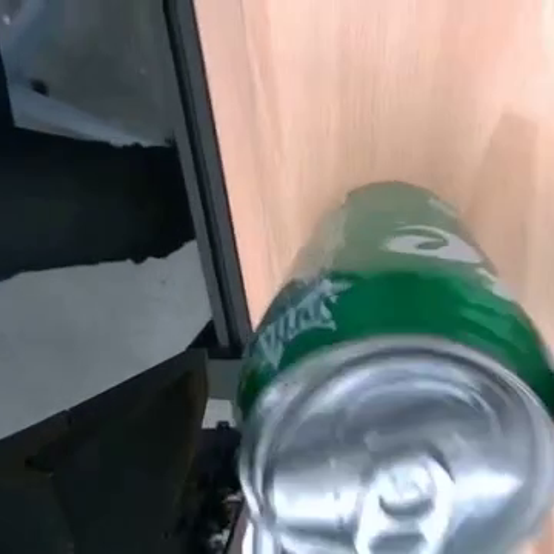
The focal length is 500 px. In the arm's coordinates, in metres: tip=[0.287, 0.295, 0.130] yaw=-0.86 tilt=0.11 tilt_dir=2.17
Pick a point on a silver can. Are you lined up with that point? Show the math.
Silver can: at (400, 456)
Where the gripper would land: (388, 365)
Offset right in the picture ~ 0.003 m
Offset up in the picture ~ -0.001 m
Picture right, in the arm's axes = (cos(yaw), sin(yaw)) = (cos(-0.86), sin(-0.86)) = (0.652, -0.758)
Picture up, in the arm's axes = (-sin(yaw), cos(yaw)) = (0.758, 0.652)
Move = offset right * picture right + offset up * picture up = 0.003 * (0.652, -0.758) + (-0.001) * (0.758, 0.652) = (0.001, -0.003) m
Goal = tip + move = (0.287, 0.295) + (0.001, -0.003) = (0.288, 0.292) m
Distance to move = sqrt(0.001**2 + (-0.003)**2) = 0.003 m
Lined up (within 0.02 m)? 0.003 < 0.02, so yes
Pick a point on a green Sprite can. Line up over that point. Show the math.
Green Sprite can: at (400, 382)
Where the gripper would land: (388, 365)
Offset right in the picture ~ 0.003 m
Offset up in the picture ~ 0.011 m, ignoring height (the point only appears below the landing spot because of the viewpoint)
Picture right, in the arm's axes = (cos(yaw), sin(yaw)) = (cos(-0.86), sin(-0.86)) = (0.652, -0.758)
Picture up, in the arm's axes = (-sin(yaw), cos(yaw)) = (0.758, 0.652)
Move = offset right * picture right + offset up * picture up = 0.003 * (0.652, -0.758) + 0.011 * (0.758, 0.652) = (0.010, 0.005) m
Goal = tip + move = (0.287, 0.295) + (0.010, 0.005) = (0.297, 0.300) m
Distance to move = sqrt(0.010**2 + 0.005**2) = 0.011 m
Lined up already (within 0.02 m)? 0.011 < 0.02, so yes
